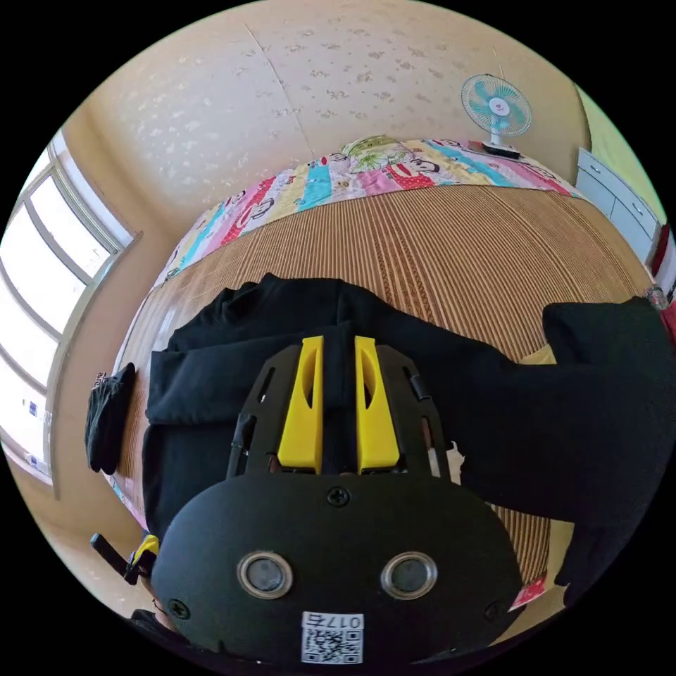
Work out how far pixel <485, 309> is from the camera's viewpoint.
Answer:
11.1in
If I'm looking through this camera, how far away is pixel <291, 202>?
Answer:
28.8in
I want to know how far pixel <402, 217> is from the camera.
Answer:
17.9in
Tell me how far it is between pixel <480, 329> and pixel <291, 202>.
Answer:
34.9in
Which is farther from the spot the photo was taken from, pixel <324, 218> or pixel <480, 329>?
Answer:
pixel <324, 218>
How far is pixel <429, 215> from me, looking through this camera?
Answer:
17.0in
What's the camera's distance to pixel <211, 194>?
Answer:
47.8in
